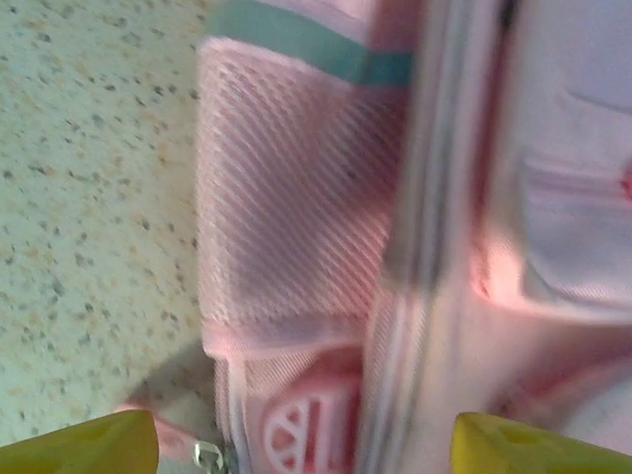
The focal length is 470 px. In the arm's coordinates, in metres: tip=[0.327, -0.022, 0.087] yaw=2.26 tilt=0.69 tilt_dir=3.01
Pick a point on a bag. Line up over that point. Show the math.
Bag: pixel (517, 297)
Where the gripper would land: (220, 383)
Offset right in the picture ≈ 0.071 m
Offset up in the picture ≈ 0.025 m
Picture right, in the arm's axes = (cos(yaw), sin(yaw)) = (cos(2.26), sin(2.26)) = (-0.636, 0.772)
Picture up, in the arm's axes = (-sin(yaw), cos(yaw)) = (-0.772, -0.636)
Move = offset right × picture right + offset up × picture up = 0.071 × (-0.636, 0.772) + 0.025 × (-0.772, -0.636) = (-0.064, 0.039) m
New position = tip + move = (0.327, -0.022) + (-0.064, 0.039) = (0.263, 0.017) m
Distance to move = √((-0.064)² + 0.039²) = 0.075 m
Lined up before moving (within 0.02 m)? 0.075 ≥ 0.02, so no
